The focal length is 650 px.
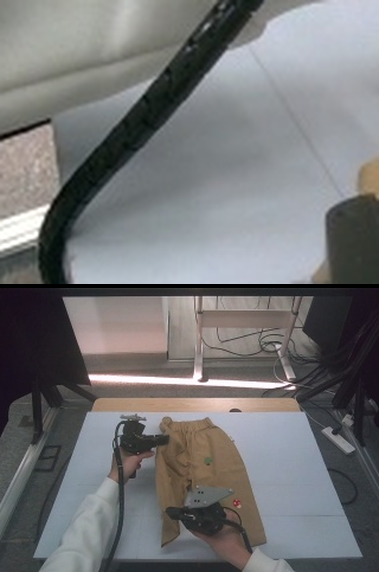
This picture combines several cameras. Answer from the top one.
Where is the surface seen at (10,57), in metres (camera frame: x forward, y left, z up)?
(0.229, 0.056, 0.026)

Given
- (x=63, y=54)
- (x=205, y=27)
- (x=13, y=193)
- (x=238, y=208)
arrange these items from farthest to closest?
1. (x=13, y=193)
2. (x=238, y=208)
3. (x=63, y=54)
4. (x=205, y=27)

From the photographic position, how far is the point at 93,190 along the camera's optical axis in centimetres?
24.9

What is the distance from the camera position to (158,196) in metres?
0.28

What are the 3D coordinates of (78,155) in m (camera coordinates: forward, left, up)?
(0.311, 0.049, -0.007)

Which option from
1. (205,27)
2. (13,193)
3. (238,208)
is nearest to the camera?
(205,27)

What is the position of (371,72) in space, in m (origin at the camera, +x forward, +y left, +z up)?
(0.309, -0.089, 0.034)

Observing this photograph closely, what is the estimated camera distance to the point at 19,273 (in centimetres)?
119.0

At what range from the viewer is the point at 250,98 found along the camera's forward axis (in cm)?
31.4

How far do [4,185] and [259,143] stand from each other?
3.866 feet

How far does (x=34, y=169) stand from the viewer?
1.42 meters

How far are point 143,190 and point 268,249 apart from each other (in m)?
0.07

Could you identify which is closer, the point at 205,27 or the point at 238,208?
the point at 205,27

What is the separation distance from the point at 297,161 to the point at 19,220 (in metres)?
1.07

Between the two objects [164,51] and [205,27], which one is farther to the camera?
[164,51]

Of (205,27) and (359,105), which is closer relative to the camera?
(205,27)

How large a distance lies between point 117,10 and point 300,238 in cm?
10.2

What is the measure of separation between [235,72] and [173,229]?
0.350ft

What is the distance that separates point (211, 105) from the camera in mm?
319

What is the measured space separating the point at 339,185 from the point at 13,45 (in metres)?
0.13

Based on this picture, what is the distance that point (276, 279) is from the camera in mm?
226

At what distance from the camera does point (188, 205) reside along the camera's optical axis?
268mm

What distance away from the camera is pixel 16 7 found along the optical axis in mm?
222
